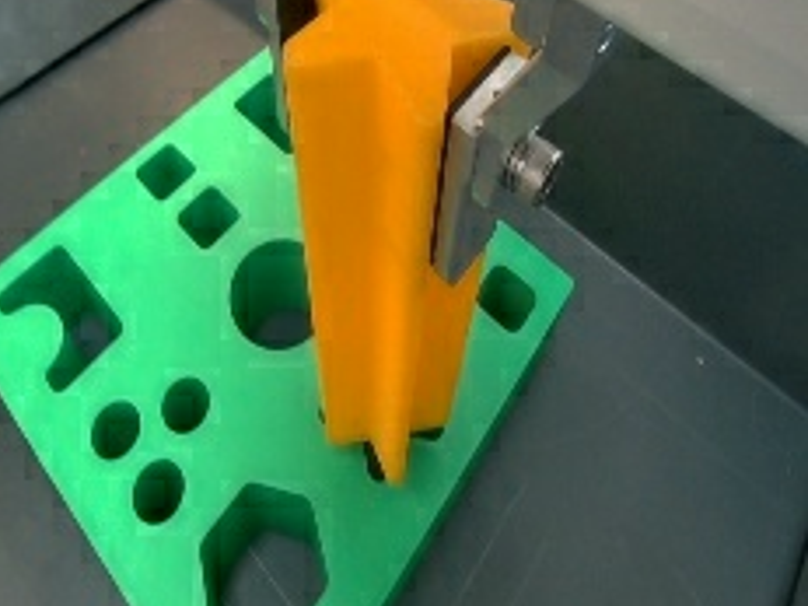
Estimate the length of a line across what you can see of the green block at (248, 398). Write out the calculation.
Real size ≈ 23.6 cm
Edge pixels: (30, 243), (432, 529)
Apparent size = sqrt((432 - 30)^2 + (529 - 243)^2) = 493 px
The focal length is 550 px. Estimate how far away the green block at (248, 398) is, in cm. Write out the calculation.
Distance = focal length * real size / apparent size = 550 * 23.6 / 493 = 26.3 cm
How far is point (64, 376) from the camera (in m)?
0.27
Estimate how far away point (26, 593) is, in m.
0.26
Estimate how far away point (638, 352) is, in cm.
33.3
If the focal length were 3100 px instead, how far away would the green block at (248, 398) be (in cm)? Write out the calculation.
Distance = focal length * real size / apparent size = 3100 * 23.6 / 493 = 148.4 cm
